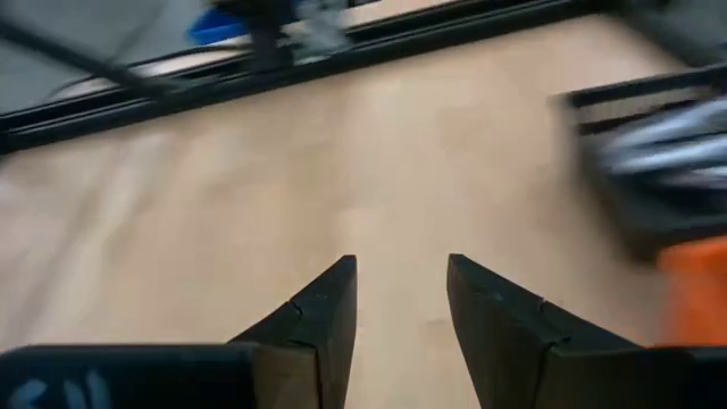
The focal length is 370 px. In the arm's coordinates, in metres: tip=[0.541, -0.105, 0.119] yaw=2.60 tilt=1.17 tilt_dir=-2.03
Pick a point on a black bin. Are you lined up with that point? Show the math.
Black bin: at (673, 222)
Where the gripper would land if lowered vertically: (425, 396)
Gap right in the image ≈ 0.121 m
Gap up in the image ≈ 0.049 m
Image right, in the arm's axes = (cos(yaw), sin(yaw)) = (cos(2.60), sin(2.60)) = (-0.857, 0.516)
Image up, in the arm's axes = (-sin(yaw), cos(yaw)) = (-0.516, -0.857)
Move = gap right · image right + gap up · image up = 0.121 · (-0.857, 0.516) + 0.049 · (-0.516, -0.857) = (-0.129, 0.020) m
Target = tip + move = (0.541, -0.105) + (-0.129, 0.020) = (0.412, -0.085) m
Length of the move = √((-0.129)² + 0.020²) = 0.131 m
Lined up (within 0.02 m)? 0.131 ≥ 0.02, so no
